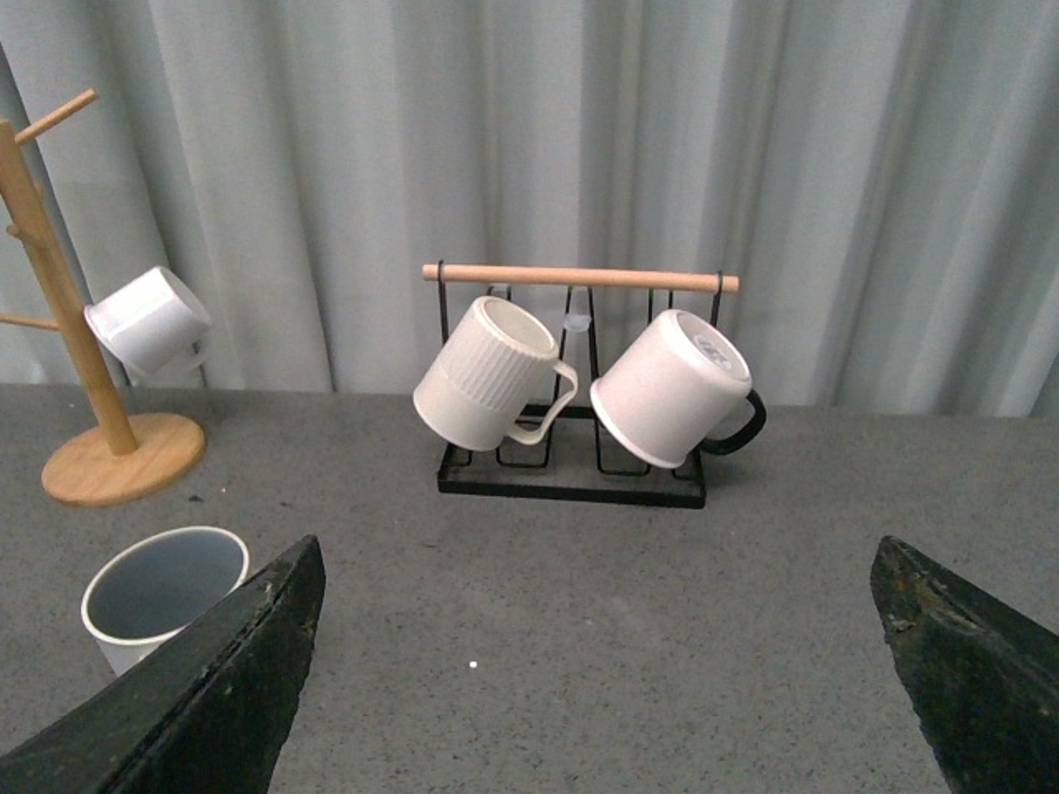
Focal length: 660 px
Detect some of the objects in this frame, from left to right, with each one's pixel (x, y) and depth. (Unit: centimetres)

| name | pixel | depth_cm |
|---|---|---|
| wooden mug tree | [123, 459] | 58.6 |
| white mug | [148, 593] | 37.0 |
| white mug | [156, 316] | 52.5 |
| white mug | [475, 389] | 48.5 |
| black dish rack | [578, 459] | 59.8 |
| white mug | [680, 377] | 45.6 |

